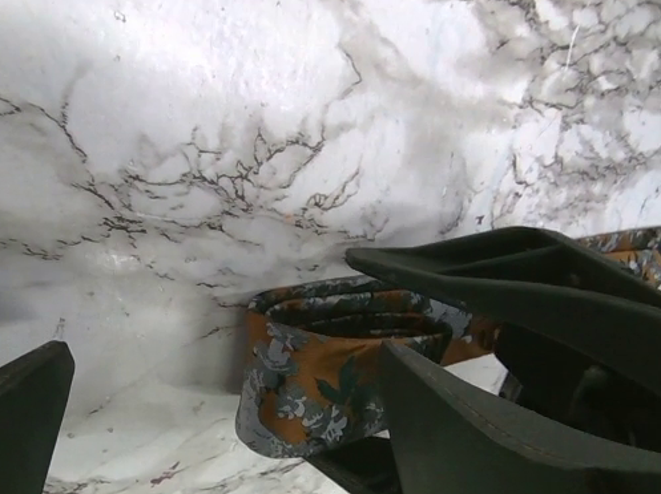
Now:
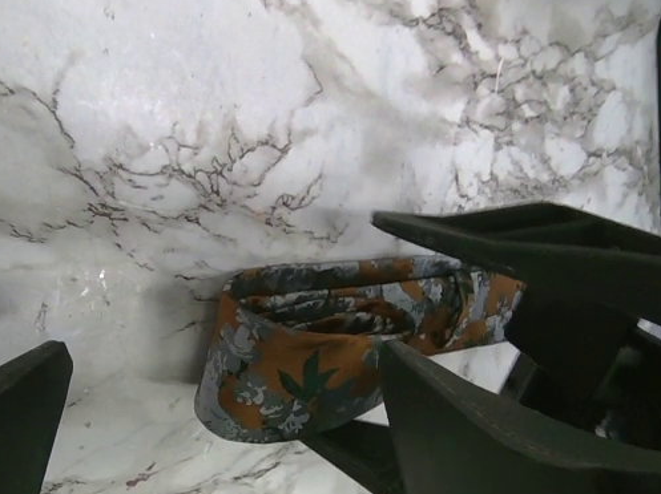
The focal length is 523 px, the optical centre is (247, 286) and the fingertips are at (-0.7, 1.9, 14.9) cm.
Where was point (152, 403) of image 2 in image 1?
[175, 407]
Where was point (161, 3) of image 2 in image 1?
out of view
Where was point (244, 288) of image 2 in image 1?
[272, 305]
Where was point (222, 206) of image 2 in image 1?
[248, 211]
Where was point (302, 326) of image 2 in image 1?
[338, 334]
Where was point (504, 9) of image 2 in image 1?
out of view
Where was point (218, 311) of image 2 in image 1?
[241, 322]
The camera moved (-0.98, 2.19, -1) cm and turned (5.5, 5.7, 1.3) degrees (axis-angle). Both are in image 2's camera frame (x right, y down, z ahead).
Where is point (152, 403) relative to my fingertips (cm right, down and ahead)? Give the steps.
Match in image 1: (175, 407)
Lens distortion: small
With the camera's turn undone = (175, 407) rotated by (-5.5, -5.7, -1.3) degrees = (122, 466)
Shift in y = 466 - 403 = 63 px
Pixels from centre = 466 - 286 = 180 px
Depth = (focal length * move down - pixels from centre * move ahead) / shift = (523 * 2.19 - 180 * (-1)) / 63 = (1145.37 - (-180)) / 63 = 1325.37 / 63 = 21.0 cm
Right of the camera = (x - centre x) * depth / focal length = (152 - 247) * 21.0 / 523 = -3.8 cm
Down from the camera = (y - centre y) * depth / focal length = (403 - 286) * 21.0 / 523 = 4.7 cm
From the fingertips = (right, down, depth) - fingertips = (-3.8, 4.7, 21.0) - (-0.7, 1.9, 14.9) = (-3.1, 2.8, 6.1) cm
Would closing now pinch that exact spot? no
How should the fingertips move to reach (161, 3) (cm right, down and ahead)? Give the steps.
Match in image 1: out of view, so can't triangulate
Depth by eye: about 16.4 cm
Right of the camera = (x - centre x) * depth / focal length = (161 - 247) * 16.4 / 523 = -2.7 cm
Down from the camera = (y - centre y) * depth / focal length = (3 - 286) * 16.4 / 523 = -8.9 cm
From the fingertips = (right, down, depth) - fingertips = (-2.7, -8.9, 16.4) - (-0.7, 1.9, 14.9) = (-2.0, -10.8, 1.5) cm
Would closing now pinch that exact spot? no
